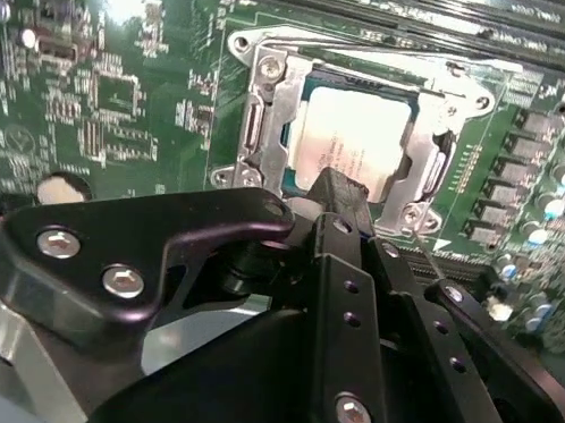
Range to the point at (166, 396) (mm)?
62 millimeters
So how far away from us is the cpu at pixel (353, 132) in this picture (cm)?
17.4 centimeters
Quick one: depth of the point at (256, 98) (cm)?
17.2 centimeters
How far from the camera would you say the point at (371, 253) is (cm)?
12.5 centimeters
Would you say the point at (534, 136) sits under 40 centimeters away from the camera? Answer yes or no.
Yes
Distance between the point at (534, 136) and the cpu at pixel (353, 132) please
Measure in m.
0.074 meters
